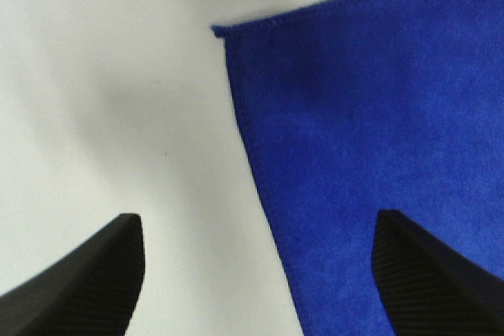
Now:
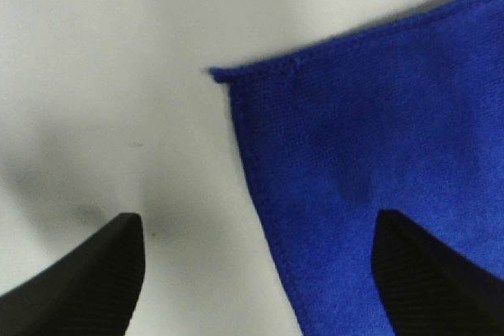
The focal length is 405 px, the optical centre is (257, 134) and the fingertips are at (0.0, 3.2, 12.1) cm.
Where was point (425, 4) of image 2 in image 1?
out of view
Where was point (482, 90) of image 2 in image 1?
[411, 54]
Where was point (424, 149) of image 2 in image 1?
[368, 98]
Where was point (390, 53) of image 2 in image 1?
[342, 21]
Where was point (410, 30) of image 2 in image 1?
[356, 4]
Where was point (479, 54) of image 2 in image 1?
[408, 26]
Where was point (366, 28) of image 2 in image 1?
[324, 1]
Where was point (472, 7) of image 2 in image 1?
out of view
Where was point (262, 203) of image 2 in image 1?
[247, 133]
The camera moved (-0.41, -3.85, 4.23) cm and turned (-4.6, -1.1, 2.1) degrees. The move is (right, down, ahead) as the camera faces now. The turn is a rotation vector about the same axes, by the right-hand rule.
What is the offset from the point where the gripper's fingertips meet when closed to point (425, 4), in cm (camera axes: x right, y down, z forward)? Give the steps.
Same point in image 1: out of view, so can't triangulate
Estimated depth ≈ 12.9 cm
Right of the camera = (x - centre x) · depth / focal length = (425 - 257) · 12.9 / 405 = 5.4 cm
Down from the camera = (y - centre y) · depth / focal length = (4 - 134) · 12.9 / 405 = -4.1 cm
From the fingertips = (right, down, depth) - fingertips = (5.4, -4.1, 12.9) - (0.0, 3.2, 12.1) = (5.4, -7.3, 0.8) cm
Between the fingers? no
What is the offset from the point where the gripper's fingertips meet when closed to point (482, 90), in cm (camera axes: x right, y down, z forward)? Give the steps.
Same point in image 1: (411, 54)
Lens distortion: small
Without the rotation = (411, 54) rotated by (4.6, 1.1, -2.1) degrees = (419, 13)
Parallax in y = 13 - 90 = -77 px
Pixels from centre = 13 - 134 = -121 px
Depth = (focal length · move down - pixels from centre · move ahead) / parallax = (405 · (-3.85) - (-121) · 4.23) / (-77) = (-1559.25 - (-511.83)) / (-77) = -1047.42 / (-77) = 13.6 cm
Right of the camera ≈ 7.4 cm
Down from the camera ≈ -1.5 cm
From the fingertips = (right, down, depth) - fingertips = (7.4, -1.5, 13.6) - (0.0, 3.2, 12.1) = (7.4, -4.7, 1.5) cm
Between the fingers? no
